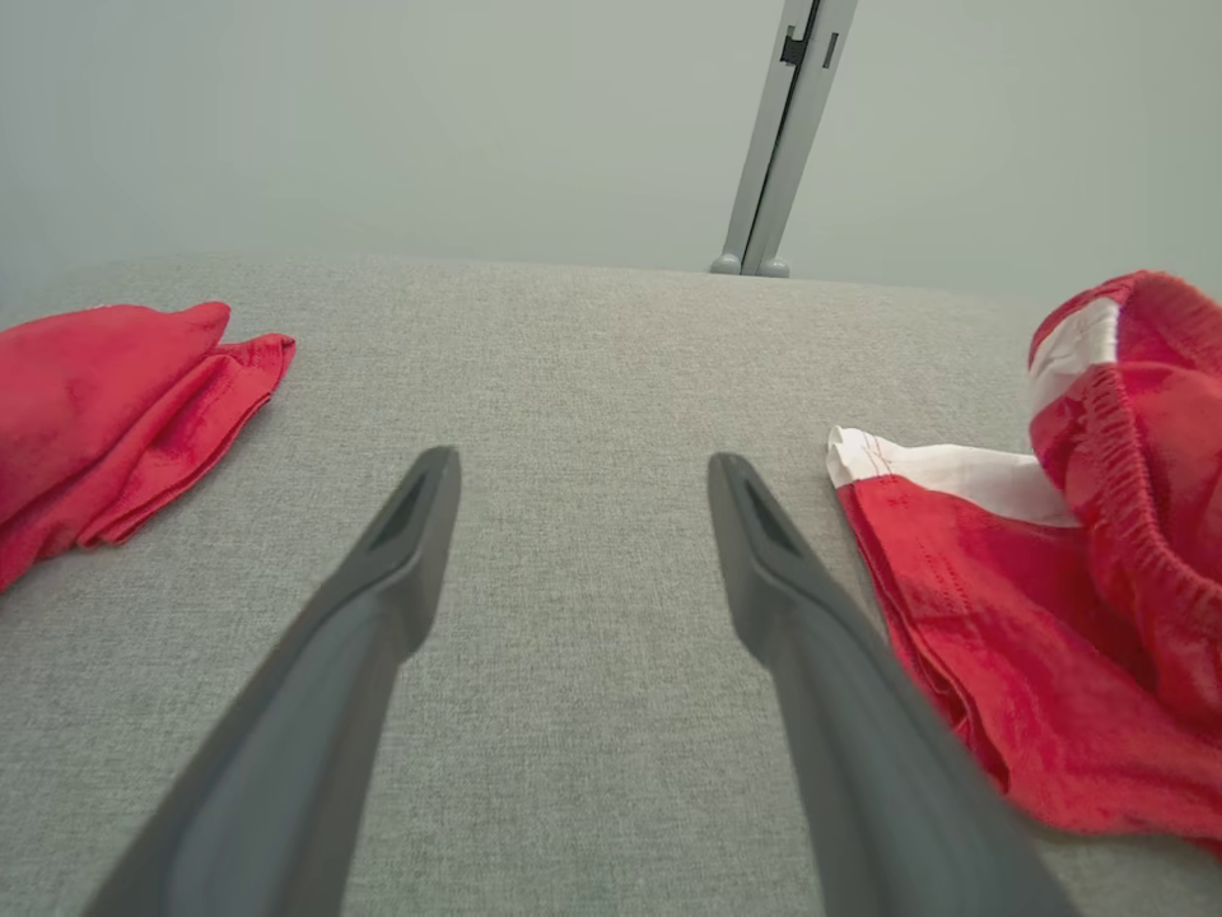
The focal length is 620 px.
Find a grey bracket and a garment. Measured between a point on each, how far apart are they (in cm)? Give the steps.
Grey bracket: pixel (805, 59), depth ≈ 68.2 cm
Garment: pixel (1133, 651), depth ≈ 19.2 cm
Difference across the image ≈ 49.7 cm
Depth difference = 68.2 - 19.2 = 49.0 cm
Total distance = sqrt(difference across the image^2 + depth difference^2) = sqrt(49.7^2 + 49.0^2) = 69.8 cm
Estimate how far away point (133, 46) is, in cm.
62.3
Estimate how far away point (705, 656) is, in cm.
21.4
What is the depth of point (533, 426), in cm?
29.5
